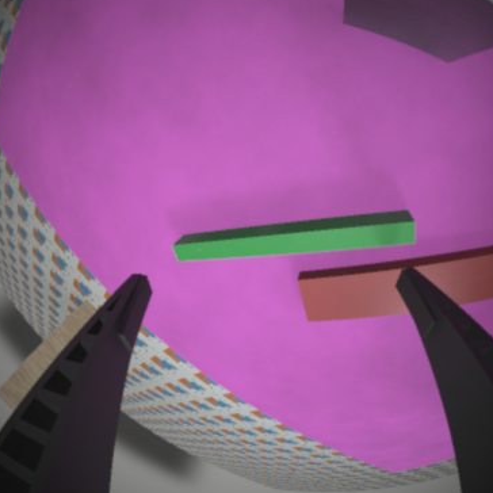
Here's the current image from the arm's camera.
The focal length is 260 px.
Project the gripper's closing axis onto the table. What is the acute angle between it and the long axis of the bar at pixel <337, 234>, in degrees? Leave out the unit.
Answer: 15
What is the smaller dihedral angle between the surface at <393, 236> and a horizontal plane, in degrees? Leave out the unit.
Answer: 0
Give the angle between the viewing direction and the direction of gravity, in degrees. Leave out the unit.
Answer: 35
